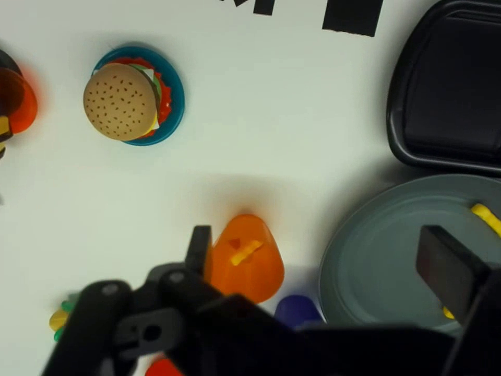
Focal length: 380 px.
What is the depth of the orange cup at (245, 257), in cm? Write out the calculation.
Real span ≈ 7.8 cm
Edge pixels: (217, 239), (282, 282)
Apparent span = sqrt((282 - 217)^2 + (282 - 239)^2) = 78 px
Distance = focal length * real span / apparent span = 380 * 7.8 / 78 = 38.0 cm
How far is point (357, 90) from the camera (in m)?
0.378
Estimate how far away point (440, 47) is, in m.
0.351
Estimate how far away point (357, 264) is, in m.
0.444
